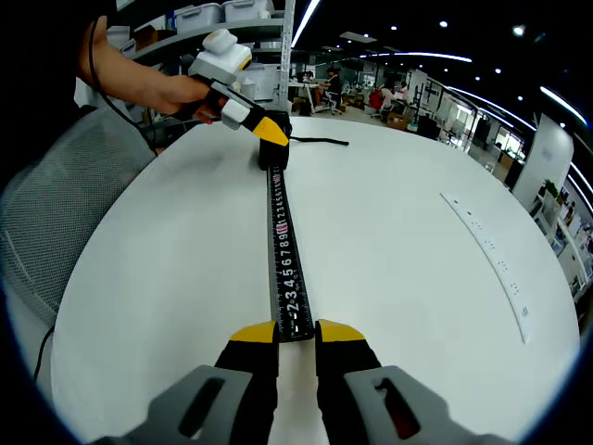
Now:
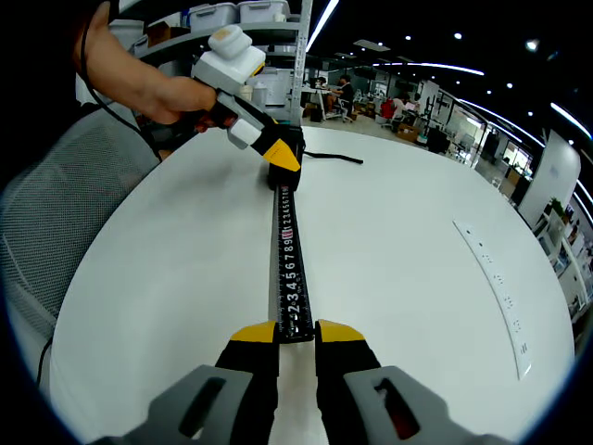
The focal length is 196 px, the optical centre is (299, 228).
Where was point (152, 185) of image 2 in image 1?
[149, 177]
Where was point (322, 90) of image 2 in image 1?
[310, 84]
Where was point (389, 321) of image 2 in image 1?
[382, 277]
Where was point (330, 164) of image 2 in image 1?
[318, 148]
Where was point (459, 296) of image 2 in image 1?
[450, 258]
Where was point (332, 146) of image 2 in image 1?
[320, 131]
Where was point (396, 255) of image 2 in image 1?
[384, 220]
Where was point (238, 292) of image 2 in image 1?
[235, 256]
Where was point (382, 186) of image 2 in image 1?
[368, 164]
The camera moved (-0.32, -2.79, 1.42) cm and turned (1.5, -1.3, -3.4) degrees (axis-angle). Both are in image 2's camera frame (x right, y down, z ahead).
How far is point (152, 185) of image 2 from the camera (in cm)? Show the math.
Same point in image 1: (149, 177)
Lens distortion: too large to triangulate
Estimated depth: about 26.7 cm
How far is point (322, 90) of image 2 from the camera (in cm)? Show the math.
Same point in image 1: (310, 84)
Lens distortion: too large to triangulate
Estimated depth: about 347.9 cm
